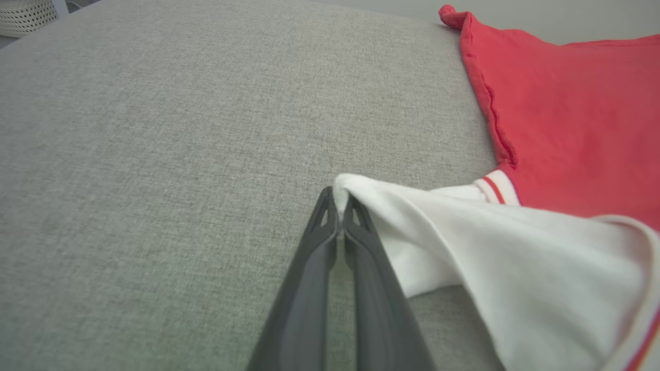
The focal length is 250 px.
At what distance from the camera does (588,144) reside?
0.161m

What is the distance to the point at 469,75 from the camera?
0.651 feet

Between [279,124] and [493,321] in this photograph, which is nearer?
[493,321]

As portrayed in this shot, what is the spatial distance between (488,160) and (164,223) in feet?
0.562

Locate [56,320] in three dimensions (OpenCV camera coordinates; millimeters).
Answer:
(-99, 52, 84)

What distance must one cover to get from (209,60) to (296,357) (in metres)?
0.195

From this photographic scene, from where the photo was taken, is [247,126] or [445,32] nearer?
[247,126]

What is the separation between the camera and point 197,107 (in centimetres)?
14.9

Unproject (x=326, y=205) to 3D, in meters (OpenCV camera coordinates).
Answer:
(-0.001, 0.010, 0.091)

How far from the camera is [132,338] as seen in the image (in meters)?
0.085

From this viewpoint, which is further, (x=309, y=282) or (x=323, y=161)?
(x=323, y=161)

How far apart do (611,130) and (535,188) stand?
111mm

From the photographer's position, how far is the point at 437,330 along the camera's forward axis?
9.5 centimetres

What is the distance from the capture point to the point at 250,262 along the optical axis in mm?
103

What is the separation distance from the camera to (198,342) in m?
0.087

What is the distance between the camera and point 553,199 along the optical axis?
126mm

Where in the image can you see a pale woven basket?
(22, 15)

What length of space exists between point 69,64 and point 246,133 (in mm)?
154
